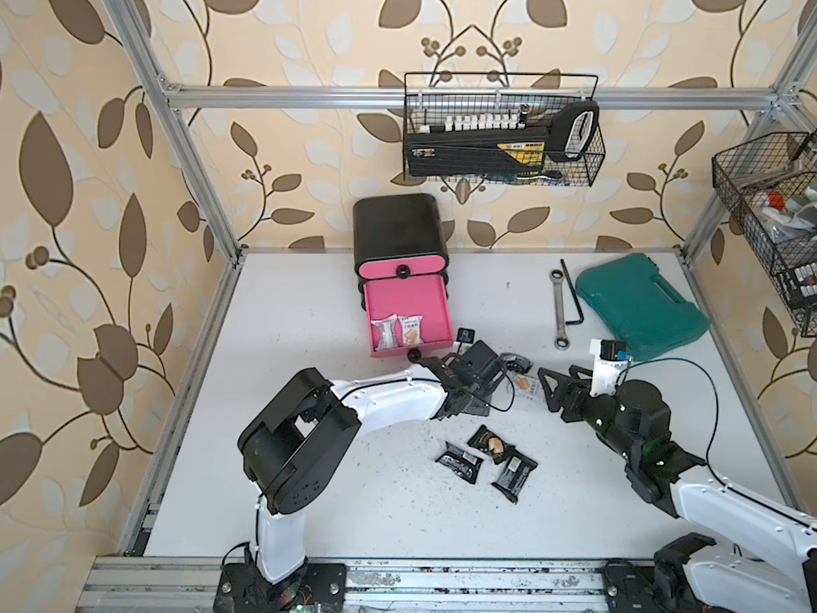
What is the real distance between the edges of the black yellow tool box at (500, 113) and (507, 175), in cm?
10.9
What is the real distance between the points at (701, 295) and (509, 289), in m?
0.487
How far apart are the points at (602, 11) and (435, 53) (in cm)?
29.6
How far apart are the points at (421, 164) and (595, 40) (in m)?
0.383
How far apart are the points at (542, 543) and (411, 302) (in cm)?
51.2
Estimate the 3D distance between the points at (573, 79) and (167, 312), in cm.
93.9
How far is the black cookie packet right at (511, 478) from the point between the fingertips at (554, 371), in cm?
20.7
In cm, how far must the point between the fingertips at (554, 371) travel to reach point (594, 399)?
11.0
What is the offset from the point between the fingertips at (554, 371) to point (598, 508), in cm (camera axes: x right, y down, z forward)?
7.5, 23.9, -1.0
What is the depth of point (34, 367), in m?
0.663
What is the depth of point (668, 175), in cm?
108.8
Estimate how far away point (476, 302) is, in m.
1.135
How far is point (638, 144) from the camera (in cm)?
102.4
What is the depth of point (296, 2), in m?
0.823
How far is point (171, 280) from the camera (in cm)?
101.8
